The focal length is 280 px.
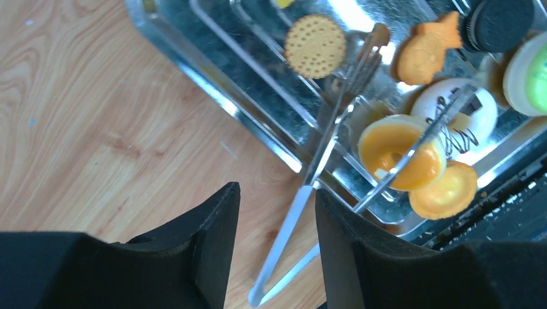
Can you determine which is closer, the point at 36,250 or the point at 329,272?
the point at 36,250

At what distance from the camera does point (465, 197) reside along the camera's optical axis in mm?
260

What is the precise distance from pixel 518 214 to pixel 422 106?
18.8cm

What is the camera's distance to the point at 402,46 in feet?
0.763

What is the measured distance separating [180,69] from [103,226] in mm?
185

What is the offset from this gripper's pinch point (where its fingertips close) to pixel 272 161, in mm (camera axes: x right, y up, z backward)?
(-5, 14, -118)

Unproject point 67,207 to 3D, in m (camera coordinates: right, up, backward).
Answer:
(-0.212, -0.051, -0.277)

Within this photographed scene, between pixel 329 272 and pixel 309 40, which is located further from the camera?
pixel 309 40

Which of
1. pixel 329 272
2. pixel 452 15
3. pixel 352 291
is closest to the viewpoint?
pixel 352 291

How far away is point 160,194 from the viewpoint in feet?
0.905

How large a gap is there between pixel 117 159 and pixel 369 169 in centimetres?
23.2

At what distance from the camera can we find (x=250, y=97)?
243mm

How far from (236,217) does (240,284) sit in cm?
21.5

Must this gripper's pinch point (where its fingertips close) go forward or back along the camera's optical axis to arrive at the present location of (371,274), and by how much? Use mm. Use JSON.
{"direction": "back", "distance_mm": 90}

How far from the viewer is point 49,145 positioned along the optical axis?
25.4cm

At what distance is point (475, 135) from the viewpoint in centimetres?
23.0

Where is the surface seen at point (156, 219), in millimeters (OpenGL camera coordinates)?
(-126, -64, -286)

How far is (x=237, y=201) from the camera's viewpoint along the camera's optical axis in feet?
0.475

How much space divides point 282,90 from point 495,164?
21.8cm

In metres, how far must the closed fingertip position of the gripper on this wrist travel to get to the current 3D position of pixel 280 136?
0.112

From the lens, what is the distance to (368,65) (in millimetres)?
237

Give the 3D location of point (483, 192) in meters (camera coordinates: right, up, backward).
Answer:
(0.230, -0.039, -0.308)

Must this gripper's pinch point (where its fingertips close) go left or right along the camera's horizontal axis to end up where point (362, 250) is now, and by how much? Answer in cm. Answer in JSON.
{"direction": "right", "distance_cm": 2.1}

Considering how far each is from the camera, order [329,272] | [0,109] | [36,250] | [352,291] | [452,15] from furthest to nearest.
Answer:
1. [0,109]
2. [452,15]
3. [329,272]
4. [352,291]
5. [36,250]

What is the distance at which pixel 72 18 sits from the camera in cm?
21.8

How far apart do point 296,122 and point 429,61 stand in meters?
0.118

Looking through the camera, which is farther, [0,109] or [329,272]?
[0,109]
